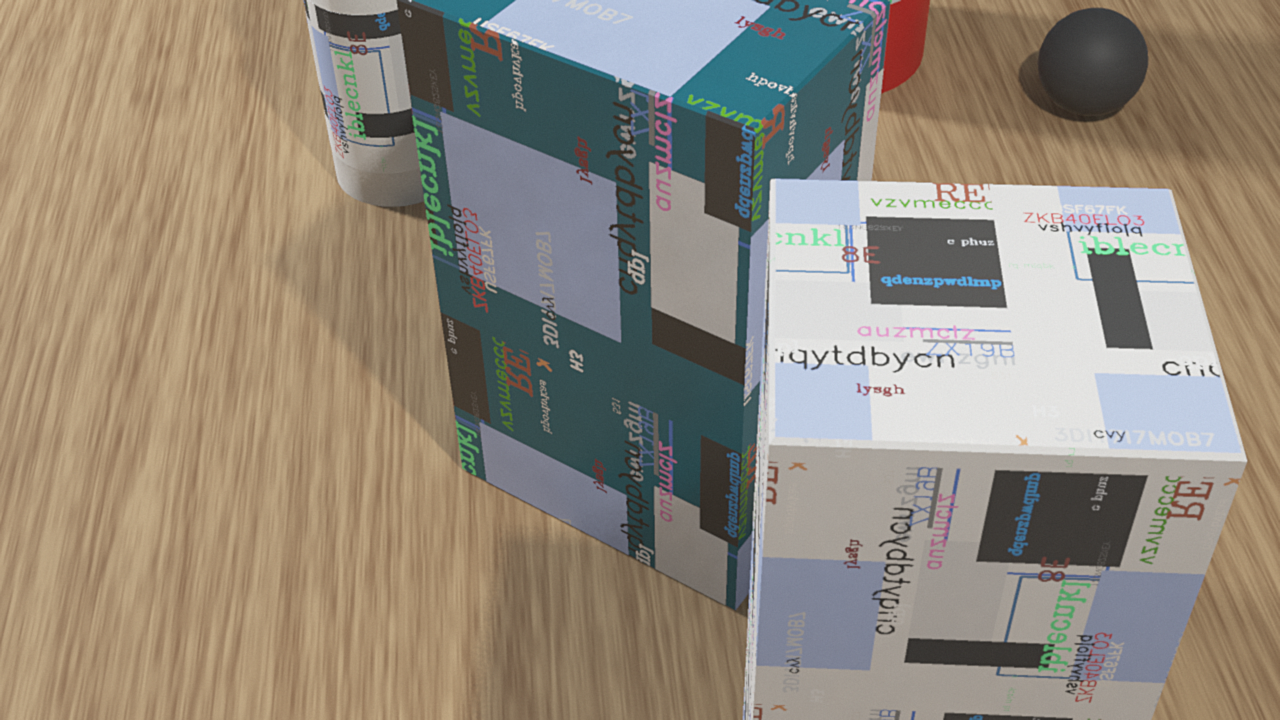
greater camera distance (the box located at <626, 242>, the ball located at <1093, 61>) - The ball.
the point at <1182, 284> observed depth - 10 in.
range to the point at <741, 673> - 17 in.
